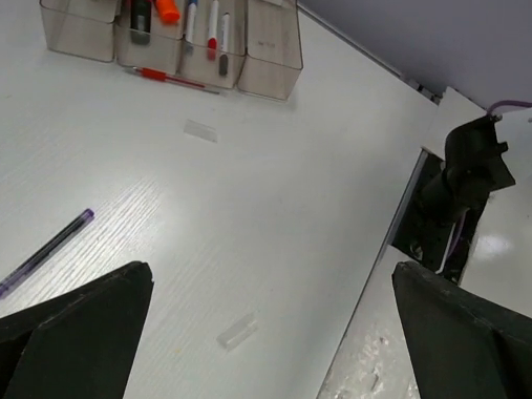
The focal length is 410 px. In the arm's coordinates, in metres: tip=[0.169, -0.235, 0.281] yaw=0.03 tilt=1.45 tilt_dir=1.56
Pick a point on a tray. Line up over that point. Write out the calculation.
Tray: at (269, 66)
Where the gripper would land: (185, 392)
Gap right in the picture ≈ 0.051 m
Gap up in the picture ≈ 0.392 m
Picture right, in the arm's axes = (cos(yaw), sin(yaw)) = (cos(0.03), sin(0.03)) = (1.000, 0.030)
Picture up, in the arm's axes = (-sin(yaw), cos(yaw)) = (-0.030, 1.000)
Move = gap right × picture right + gap up × picture up = 0.051 × (1.000, 0.030) + 0.392 × (-0.030, 1.000) = (0.039, 0.394) m
New position = tip + move = (0.169, -0.235) + (0.039, 0.394) = (0.208, 0.159) m
Length of the move = √(0.039² + 0.394²) = 0.396 m
Lined up to begin with (within 0.02 m)? 0.396 ≥ 0.02, so no
